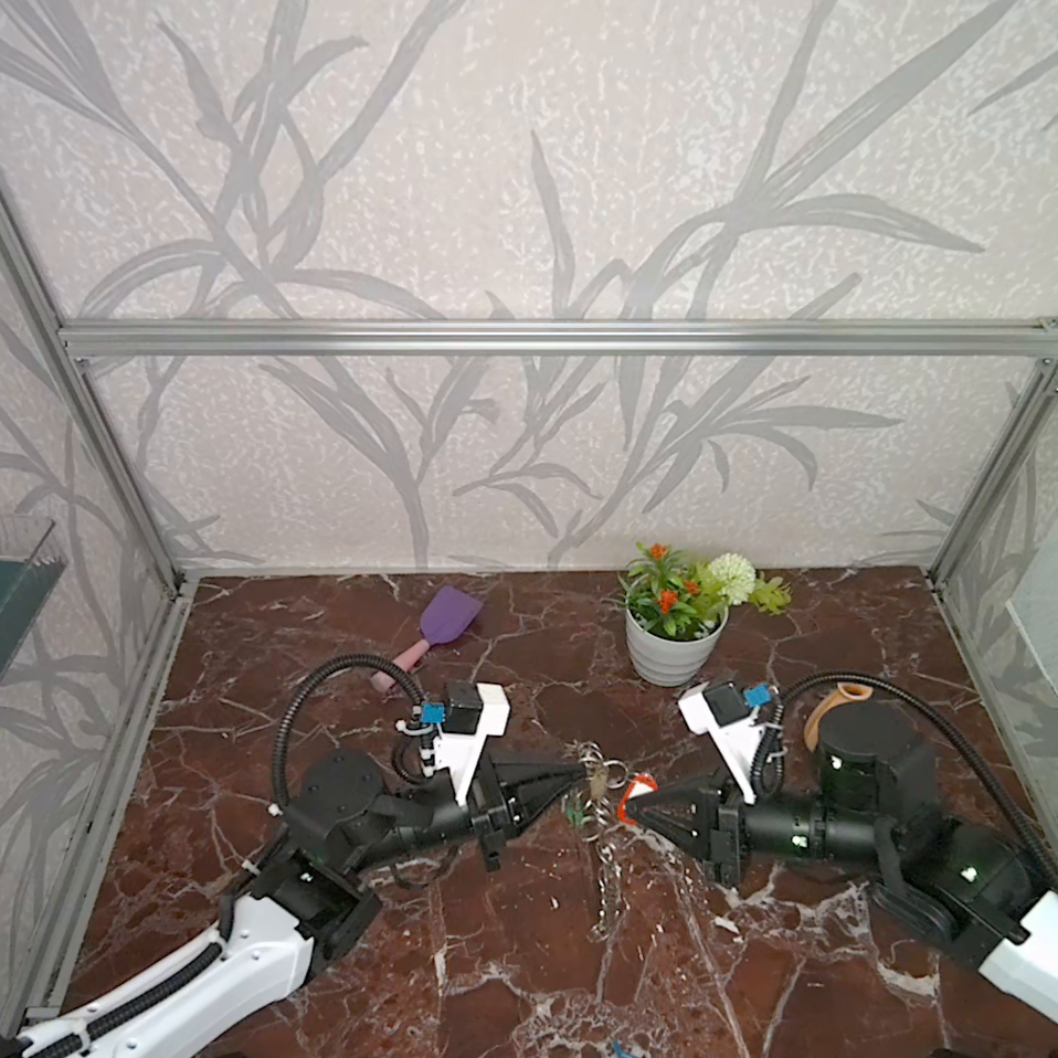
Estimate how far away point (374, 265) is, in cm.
91.6
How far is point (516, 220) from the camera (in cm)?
88.0
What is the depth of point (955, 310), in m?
0.961
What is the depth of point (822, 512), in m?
1.204
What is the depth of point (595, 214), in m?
0.877
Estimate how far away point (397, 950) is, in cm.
87.6
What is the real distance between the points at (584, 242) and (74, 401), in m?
0.643
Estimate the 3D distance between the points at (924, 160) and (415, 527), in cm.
75.5
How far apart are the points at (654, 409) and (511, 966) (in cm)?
70.8
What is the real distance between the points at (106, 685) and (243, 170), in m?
0.669
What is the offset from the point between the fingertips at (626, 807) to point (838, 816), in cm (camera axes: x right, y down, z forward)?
13.9, -1.1, -8.9
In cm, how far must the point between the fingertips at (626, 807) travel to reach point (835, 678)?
19.3
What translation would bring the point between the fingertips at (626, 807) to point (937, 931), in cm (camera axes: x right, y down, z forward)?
17.3, 4.6, -15.9
